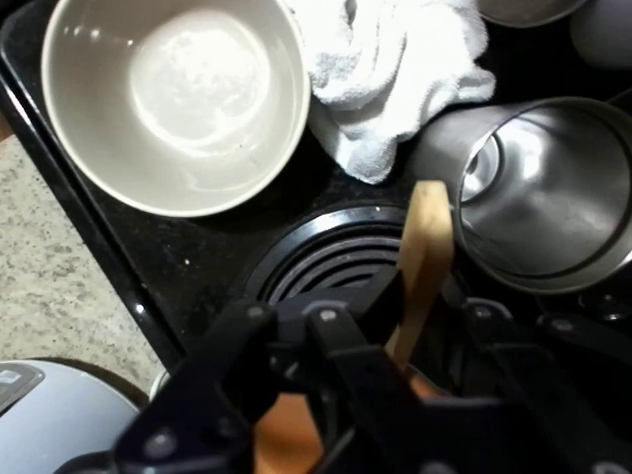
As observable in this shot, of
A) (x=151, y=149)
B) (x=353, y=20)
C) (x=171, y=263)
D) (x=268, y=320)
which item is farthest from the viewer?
(x=171, y=263)

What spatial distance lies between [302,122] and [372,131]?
0.169 feet

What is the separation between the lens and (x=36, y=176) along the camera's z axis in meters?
0.437

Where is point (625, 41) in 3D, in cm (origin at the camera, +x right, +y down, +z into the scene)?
(19.7, -12.5, 30.9)

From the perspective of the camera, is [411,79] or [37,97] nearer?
[411,79]

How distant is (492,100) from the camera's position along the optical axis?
36.6cm

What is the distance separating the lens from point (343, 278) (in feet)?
1.289

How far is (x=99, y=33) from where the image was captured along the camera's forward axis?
308mm

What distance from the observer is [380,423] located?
0.273ft

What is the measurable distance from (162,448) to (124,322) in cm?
41.5

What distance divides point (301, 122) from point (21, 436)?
0.298 m

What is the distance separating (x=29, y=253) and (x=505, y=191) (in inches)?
16.46

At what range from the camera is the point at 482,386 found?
0.352 ft

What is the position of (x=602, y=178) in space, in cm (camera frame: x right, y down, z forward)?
(13.1, -2.7, 22.2)

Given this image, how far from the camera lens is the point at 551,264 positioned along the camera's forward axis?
0.221 metres

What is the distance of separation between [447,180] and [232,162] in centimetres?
18.7

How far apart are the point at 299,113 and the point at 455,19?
0.110 m

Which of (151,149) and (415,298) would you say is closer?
(415,298)

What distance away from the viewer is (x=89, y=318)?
1.521 ft

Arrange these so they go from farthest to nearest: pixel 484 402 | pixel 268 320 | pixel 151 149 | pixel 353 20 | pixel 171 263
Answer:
1. pixel 171 263
2. pixel 151 149
3. pixel 353 20
4. pixel 268 320
5. pixel 484 402

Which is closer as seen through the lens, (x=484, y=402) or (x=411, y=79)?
(x=484, y=402)

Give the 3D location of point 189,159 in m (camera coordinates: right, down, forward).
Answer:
(-0.095, -0.058, 0.360)

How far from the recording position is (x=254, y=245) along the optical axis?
1.308 feet
